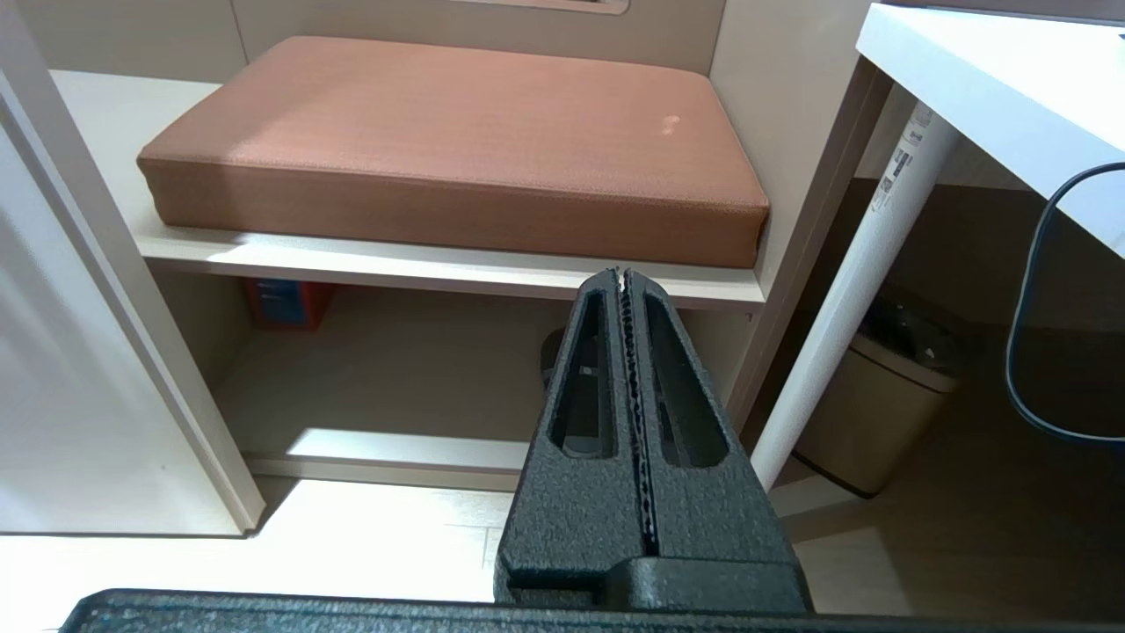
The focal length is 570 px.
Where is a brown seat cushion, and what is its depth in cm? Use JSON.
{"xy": [365, 139], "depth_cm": 63.4}
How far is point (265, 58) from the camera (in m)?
0.79
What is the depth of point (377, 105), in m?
0.70
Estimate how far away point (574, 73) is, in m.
0.86
